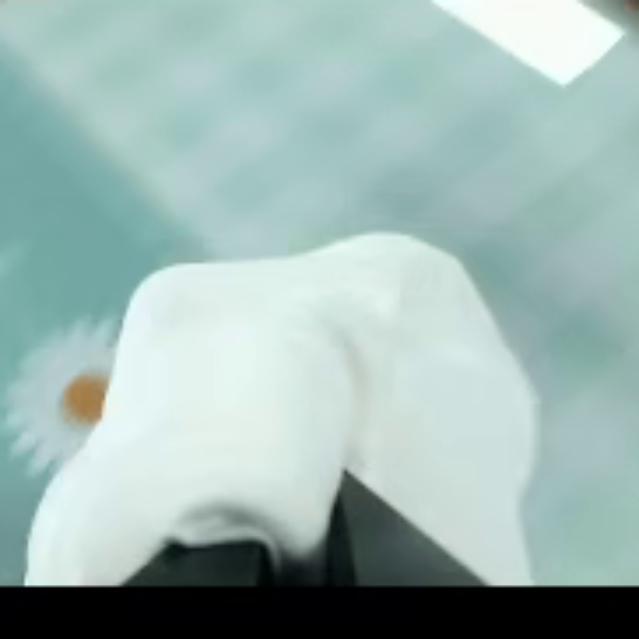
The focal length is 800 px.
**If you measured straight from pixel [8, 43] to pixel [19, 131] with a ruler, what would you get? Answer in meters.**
Around 0.093 m.

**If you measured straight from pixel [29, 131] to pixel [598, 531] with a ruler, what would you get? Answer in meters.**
Around 0.488 m.

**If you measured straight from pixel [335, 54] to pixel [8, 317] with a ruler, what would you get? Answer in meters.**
Around 0.304 m.

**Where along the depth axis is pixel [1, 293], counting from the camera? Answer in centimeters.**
Its depth is about 56.8 cm.

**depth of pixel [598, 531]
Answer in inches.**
17.5 in from the camera.

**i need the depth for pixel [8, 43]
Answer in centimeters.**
It's 65.5 cm away.

